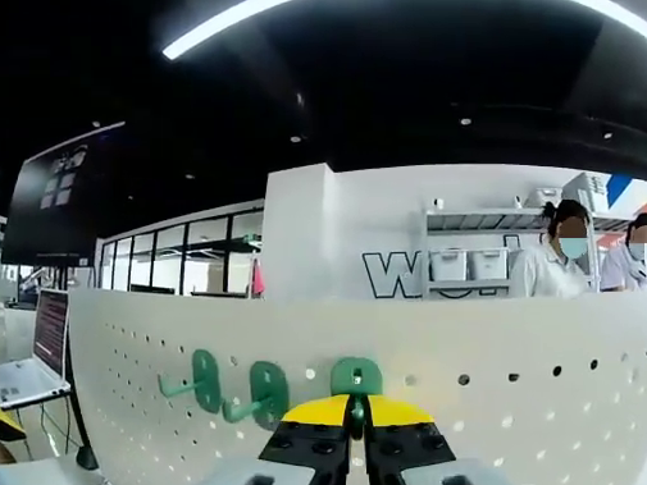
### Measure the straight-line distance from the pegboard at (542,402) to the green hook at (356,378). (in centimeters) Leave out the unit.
9.9

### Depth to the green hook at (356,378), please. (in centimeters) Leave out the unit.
11.5

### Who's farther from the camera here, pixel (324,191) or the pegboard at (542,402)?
pixel (324,191)

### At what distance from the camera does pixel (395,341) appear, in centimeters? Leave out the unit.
11.9

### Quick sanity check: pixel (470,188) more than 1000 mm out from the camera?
yep

